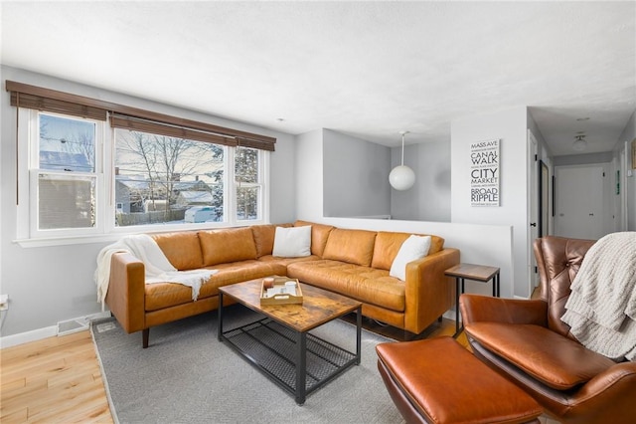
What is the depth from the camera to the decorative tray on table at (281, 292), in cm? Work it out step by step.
Edge pixels: (260, 293), (302, 292)
Physical size across the line of sight ≈ 31.8 cm
Size in the image = √((302 - 260)² + (293 - 292)²) = 42 px
Focal length ≈ 290 px
Depth = focal length × physical size / size in the image = 290 × 31.8 / 42 = 219.6 cm
